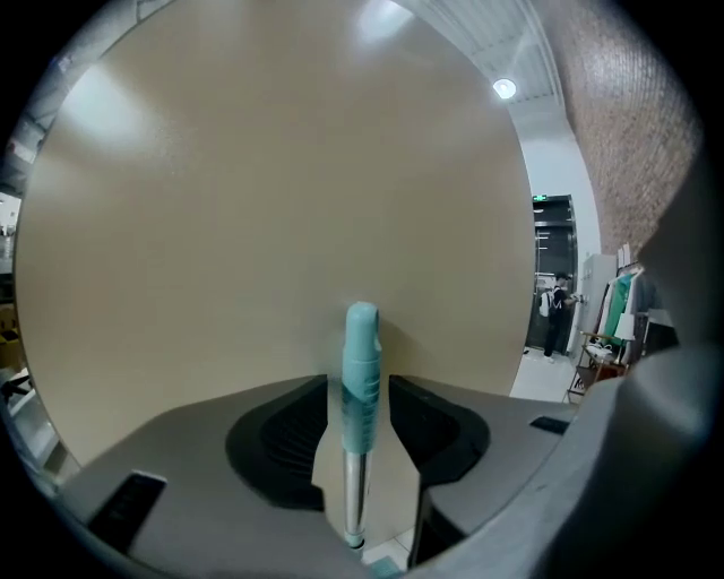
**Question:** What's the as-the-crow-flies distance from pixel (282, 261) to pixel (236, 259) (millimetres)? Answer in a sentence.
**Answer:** The distance separating pixel (282, 261) and pixel (236, 259) is roughly 26 mm.

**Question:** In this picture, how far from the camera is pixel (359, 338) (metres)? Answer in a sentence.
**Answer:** The distance from the camera to pixel (359, 338) is 0.089 m.

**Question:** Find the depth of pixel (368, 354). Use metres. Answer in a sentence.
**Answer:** The estimated depth of pixel (368, 354) from the camera is 0.089 m.

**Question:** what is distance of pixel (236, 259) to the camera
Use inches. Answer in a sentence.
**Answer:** From where the picture was taken, pixel (236, 259) is about 3.2 in away.

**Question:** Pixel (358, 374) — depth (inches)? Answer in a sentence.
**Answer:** The camera is separated from pixel (358, 374) by 3.5 in.

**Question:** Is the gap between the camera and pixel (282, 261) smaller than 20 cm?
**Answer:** yes

